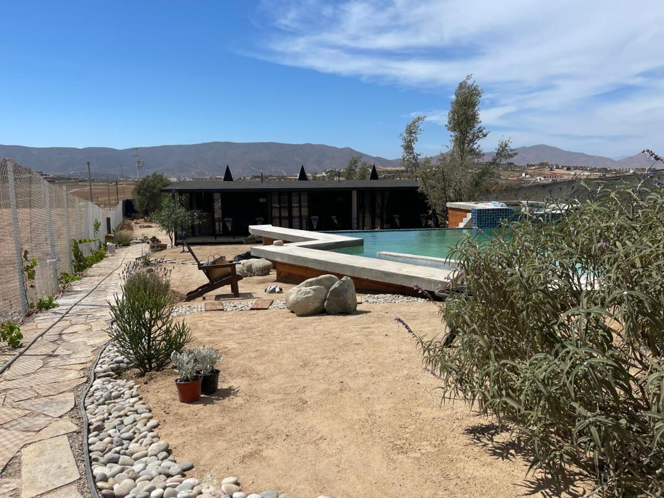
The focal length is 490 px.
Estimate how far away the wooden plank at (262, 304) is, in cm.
748.0
